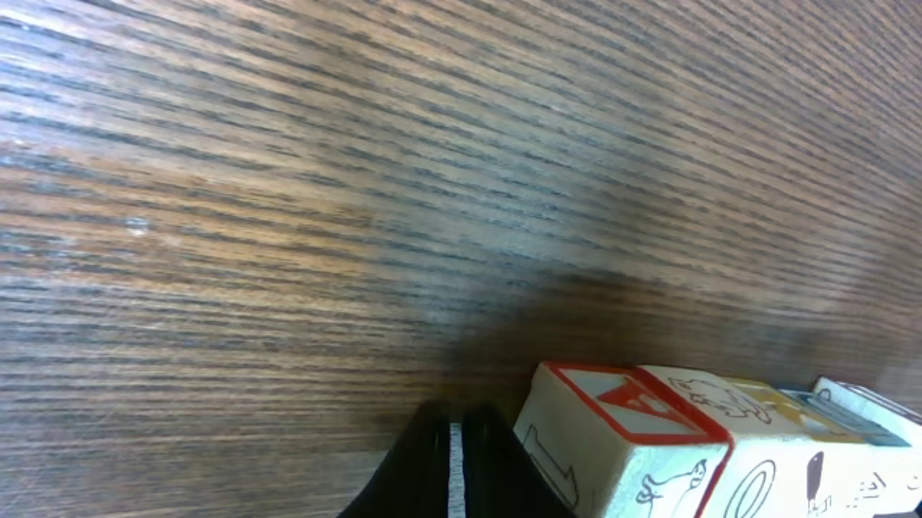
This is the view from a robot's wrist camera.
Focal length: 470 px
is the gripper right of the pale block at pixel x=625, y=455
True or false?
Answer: False.
